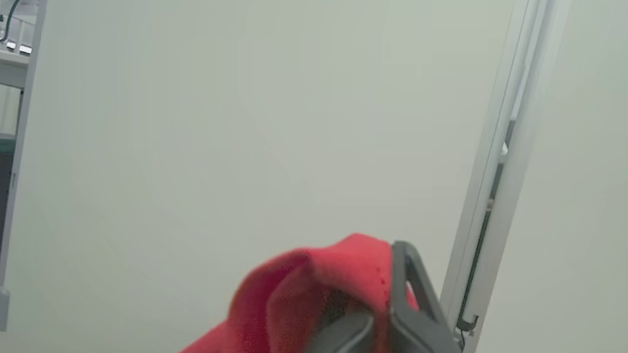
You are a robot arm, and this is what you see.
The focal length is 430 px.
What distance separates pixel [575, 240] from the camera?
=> about 22.2 in
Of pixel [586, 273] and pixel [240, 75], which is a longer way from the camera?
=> pixel [240, 75]
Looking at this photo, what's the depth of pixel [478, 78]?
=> about 25.2 in
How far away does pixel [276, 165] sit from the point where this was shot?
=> about 30.6 in
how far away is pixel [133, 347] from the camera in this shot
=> about 34.9 in
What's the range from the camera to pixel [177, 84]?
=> about 34.5 in
